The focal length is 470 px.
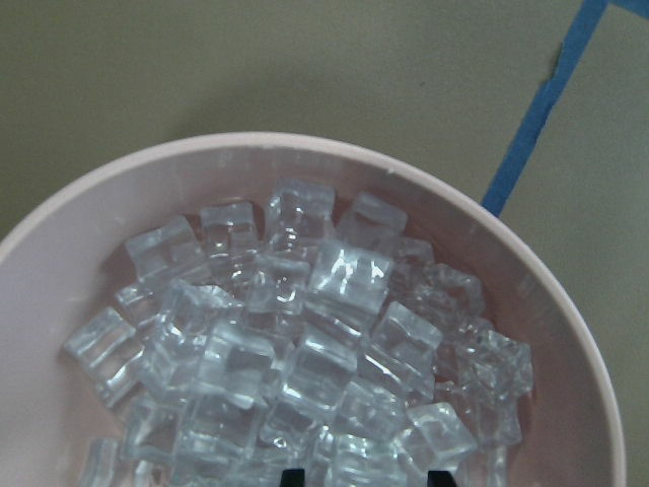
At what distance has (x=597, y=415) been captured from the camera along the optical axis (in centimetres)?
12.8

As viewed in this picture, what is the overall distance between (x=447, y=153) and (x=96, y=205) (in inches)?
5.81

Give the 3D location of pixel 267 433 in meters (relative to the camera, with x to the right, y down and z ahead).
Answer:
(-0.021, 0.069, 0.169)

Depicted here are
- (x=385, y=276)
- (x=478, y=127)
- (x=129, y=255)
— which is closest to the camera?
(x=385, y=276)

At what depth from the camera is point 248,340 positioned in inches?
6.61

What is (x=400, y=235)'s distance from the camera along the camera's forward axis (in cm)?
16.4

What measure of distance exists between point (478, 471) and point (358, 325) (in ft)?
0.238

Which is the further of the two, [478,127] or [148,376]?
[478,127]

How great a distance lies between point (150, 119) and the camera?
221mm

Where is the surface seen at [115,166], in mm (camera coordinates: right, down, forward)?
(-55, -20, 123)

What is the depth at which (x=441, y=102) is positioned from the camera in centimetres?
21.1

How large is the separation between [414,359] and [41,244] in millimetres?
127

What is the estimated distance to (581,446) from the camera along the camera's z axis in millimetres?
137

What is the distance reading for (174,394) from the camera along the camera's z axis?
0.176 m

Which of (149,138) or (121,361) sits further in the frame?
(149,138)

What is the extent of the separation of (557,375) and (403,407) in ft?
0.175

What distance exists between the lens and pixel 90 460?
190 millimetres

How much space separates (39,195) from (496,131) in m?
0.220

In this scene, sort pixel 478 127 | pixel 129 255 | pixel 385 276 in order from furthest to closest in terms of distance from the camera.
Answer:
1. pixel 478 127
2. pixel 129 255
3. pixel 385 276

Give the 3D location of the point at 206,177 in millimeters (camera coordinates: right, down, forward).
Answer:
(-38, -20, 148)

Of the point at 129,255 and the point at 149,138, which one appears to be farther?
the point at 149,138

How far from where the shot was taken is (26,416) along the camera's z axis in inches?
6.69

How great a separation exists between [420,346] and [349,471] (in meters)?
0.050
